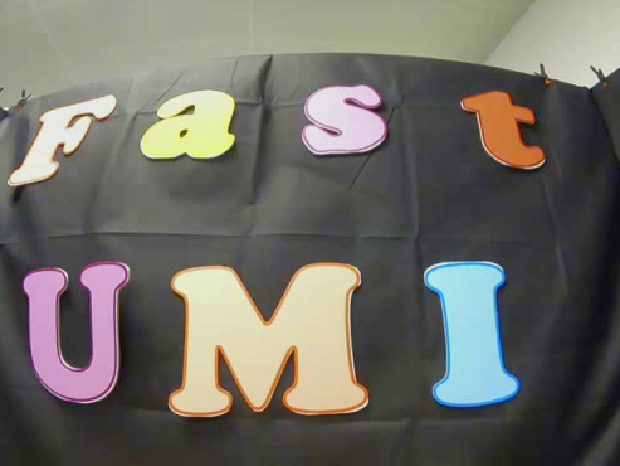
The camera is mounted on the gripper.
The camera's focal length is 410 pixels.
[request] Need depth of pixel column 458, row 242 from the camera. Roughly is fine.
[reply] 82 cm
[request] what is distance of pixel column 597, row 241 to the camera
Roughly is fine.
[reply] 80 cm
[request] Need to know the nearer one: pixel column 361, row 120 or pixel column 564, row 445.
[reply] pixel column 564, row 445
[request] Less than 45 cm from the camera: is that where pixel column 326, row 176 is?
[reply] no
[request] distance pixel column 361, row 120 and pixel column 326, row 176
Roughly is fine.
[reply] 21 cm
